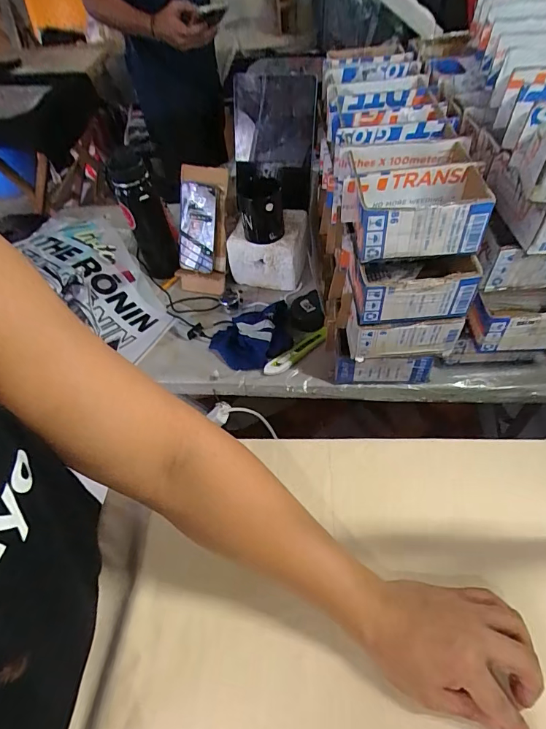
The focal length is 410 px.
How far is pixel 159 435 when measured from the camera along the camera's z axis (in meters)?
0.292

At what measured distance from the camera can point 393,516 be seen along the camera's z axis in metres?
0.438

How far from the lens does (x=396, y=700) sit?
34.4 cm

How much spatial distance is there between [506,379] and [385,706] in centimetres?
53.4

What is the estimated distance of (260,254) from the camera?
32.94 inches

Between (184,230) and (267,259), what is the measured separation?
0.241 m

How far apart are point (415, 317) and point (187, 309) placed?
491 mm

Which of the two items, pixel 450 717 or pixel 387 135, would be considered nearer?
pixel 450 717

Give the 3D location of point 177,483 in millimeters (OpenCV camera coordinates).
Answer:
(-74, 92, 317)

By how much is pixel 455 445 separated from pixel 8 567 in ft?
1.476

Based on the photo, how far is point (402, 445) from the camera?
495mm

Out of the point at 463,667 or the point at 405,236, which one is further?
the point at 405,236

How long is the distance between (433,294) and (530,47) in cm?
37.2

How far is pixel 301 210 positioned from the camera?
86.2cm

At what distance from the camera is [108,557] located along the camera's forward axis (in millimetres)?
454

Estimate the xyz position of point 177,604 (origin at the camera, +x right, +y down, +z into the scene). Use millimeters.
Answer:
(-94, 236, 401)

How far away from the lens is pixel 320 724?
1.088 ft

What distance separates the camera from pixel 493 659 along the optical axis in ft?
1.048

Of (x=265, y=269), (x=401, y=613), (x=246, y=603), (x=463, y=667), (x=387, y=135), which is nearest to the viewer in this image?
(x=463, y=667)

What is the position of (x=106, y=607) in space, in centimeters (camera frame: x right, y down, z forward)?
(-16.9, 24.7, 41.4)

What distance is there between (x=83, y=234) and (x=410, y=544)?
2.806 ft

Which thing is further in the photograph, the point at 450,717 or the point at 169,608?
the point at 169,608

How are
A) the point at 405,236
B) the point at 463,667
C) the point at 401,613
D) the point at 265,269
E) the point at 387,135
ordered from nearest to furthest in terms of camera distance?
the point at 463,667, the point at 401,613, the point at 405,236, the point at 387,135, the point at 265,269
